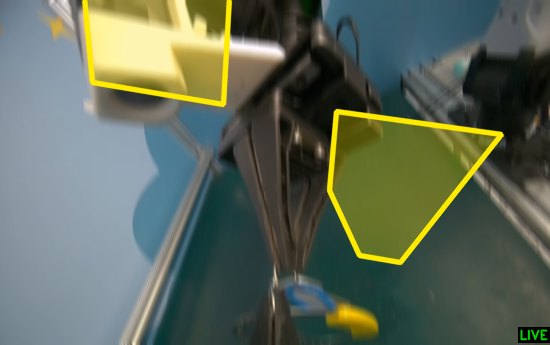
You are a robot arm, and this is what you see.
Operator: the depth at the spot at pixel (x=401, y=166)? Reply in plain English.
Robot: The camera is 0.400 meters from the spot at pixel (x=401, y=166).
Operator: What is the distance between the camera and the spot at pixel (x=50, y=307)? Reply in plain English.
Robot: It's 0.349 meters away.
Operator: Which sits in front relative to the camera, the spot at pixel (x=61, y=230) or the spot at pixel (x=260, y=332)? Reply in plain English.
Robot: Pretty sure it's the spot at pixel (x=260, y=332).
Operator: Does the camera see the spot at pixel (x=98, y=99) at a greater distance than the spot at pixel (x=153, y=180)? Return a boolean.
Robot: false
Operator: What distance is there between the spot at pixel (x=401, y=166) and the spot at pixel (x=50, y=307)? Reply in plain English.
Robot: Roughly 0.717 meters in a straight line.
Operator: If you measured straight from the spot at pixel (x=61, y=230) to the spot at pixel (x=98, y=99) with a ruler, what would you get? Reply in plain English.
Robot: About 0.494 meters.
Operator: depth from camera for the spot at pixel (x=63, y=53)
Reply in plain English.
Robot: Around 0.463 meters.
